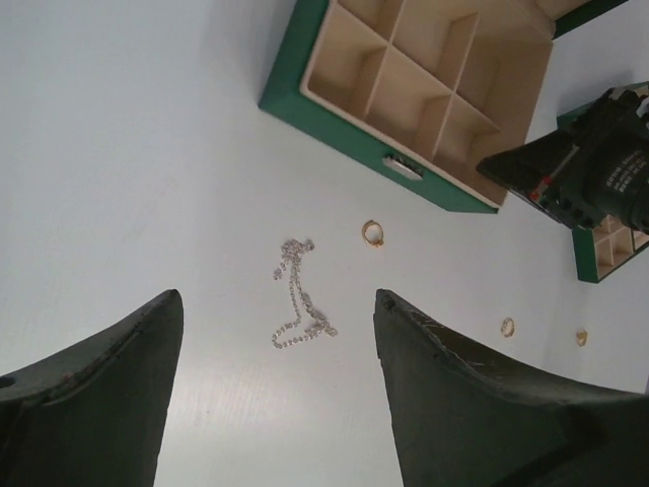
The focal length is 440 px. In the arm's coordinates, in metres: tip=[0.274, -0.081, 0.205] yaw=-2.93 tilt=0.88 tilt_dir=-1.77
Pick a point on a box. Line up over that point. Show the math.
Box: at (407, 78)
Where the gripper would land: (163, 247)
Offset right in the picture ≈ 0.211 m
Offset up in the picture ≈ 0.142 m
Picture right, in the arm's axes = (cos(yaw), sin(yaw)) = (cos(-2.93), sin(-2.93)) = (-0.978, -0.210)
Picture up, in the arm's axes = (-sin(yaw), cos(yaw)) = (0.210, -0.978)
Move = offset right · picture right + offset up · picture up = 0.211 · (-0.978, -0.210) + 0.142 · (0.210, -0.978) = (-0.177, -0.183) m
New position = tip + move = (0.274, -0.081) + (-0.177, -0.183) = (0.097, -0.264) m
Distance to move = √((-0.177)² + (-0.183)²) = 0.255 m
Already lined up (within 0.02 m)? 0.255 ≥ 0.02, so no
